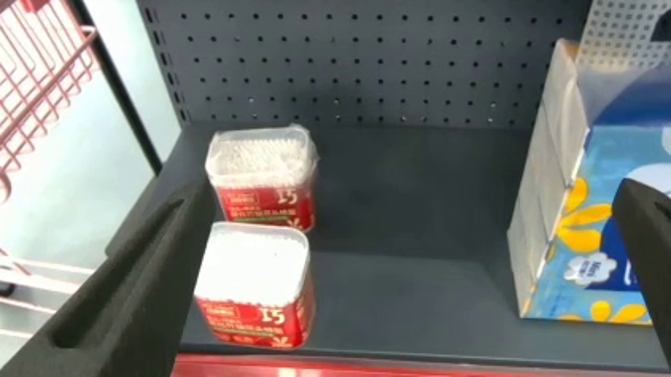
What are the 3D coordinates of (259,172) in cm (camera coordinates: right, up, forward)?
(-6.2, 1.3, 45.0)

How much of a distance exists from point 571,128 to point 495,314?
183 millimetres

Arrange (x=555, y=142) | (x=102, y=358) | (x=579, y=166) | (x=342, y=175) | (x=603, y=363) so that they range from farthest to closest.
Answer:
(x=342, y=175) → (x=603, y=363) → (x=555, y=142) → (x=579, y=166) → (x=102, y=358)

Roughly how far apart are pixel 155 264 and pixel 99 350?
23mm

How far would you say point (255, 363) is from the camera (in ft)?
1.349

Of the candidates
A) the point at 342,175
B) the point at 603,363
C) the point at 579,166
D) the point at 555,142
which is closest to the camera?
the point at 579,166

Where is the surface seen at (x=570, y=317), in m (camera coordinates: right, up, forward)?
(0.189, -0.104, 0.403)

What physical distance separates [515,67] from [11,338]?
1.002 meters

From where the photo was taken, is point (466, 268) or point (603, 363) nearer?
point (603, 363)

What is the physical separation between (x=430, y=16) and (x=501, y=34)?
0.073 m

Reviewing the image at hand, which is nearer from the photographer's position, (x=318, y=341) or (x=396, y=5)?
(x=318, y=341)

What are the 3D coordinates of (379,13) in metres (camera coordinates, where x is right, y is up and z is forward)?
(0.044, 0.170, 0.518)

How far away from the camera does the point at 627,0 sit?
0.278 meters

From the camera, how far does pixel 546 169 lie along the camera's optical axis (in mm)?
357

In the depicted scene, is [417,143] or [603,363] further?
[417,143]

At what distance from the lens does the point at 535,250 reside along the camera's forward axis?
378 mm

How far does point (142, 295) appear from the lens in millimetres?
92

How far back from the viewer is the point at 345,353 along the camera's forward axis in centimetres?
40.7

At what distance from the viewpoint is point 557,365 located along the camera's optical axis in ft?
1.274

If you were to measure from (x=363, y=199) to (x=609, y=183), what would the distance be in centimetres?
26.3

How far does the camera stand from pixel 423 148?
0.573 metres

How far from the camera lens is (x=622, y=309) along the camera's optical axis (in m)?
0.389

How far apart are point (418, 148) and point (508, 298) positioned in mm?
204
